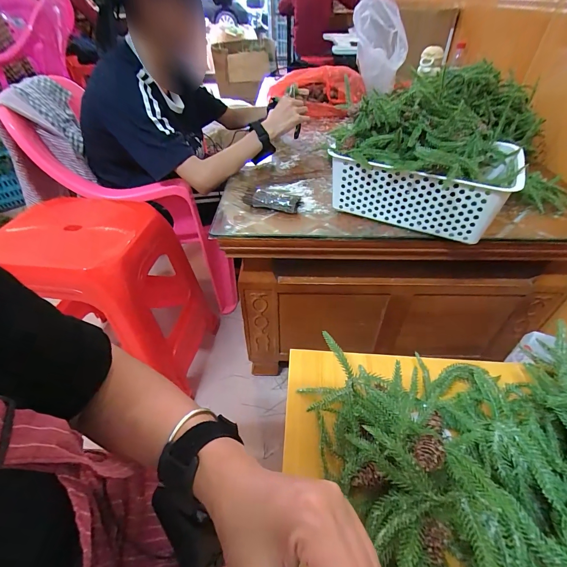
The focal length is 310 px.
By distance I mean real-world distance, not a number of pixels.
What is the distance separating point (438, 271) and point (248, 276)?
41.0 centimetres

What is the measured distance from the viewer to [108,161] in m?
0.895

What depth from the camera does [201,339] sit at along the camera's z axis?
1068 mm

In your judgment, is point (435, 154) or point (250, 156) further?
point (250, 156)

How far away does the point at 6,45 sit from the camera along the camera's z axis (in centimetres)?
185.4

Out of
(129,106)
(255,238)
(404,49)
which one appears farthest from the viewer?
(404,49)

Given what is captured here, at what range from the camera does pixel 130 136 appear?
75.1 centimetres

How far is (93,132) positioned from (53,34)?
1.886 m

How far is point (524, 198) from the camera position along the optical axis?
0.653m

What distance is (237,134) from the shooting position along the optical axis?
1097 millimetres

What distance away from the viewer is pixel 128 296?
67.8cm

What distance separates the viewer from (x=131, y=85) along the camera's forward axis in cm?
71.0

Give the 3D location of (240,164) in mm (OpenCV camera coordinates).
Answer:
(-111, -311, 821)

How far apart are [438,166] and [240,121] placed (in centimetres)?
74.3

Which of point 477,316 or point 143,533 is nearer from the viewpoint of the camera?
point 143,533

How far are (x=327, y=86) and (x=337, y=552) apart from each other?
1.392 metres

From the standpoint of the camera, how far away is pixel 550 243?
22.67 inches

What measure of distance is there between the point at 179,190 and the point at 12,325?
644 mm

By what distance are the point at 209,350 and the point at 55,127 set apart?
2.529ft

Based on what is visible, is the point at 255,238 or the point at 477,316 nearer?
the point at 255,238

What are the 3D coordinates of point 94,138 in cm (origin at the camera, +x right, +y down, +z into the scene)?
(-52.1, -40.1, 86.7)

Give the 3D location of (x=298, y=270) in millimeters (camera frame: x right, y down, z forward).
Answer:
(33, -29, 708)

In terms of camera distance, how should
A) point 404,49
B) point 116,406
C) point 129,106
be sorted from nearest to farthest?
point 116,406 < point 129,106 < point 404,49
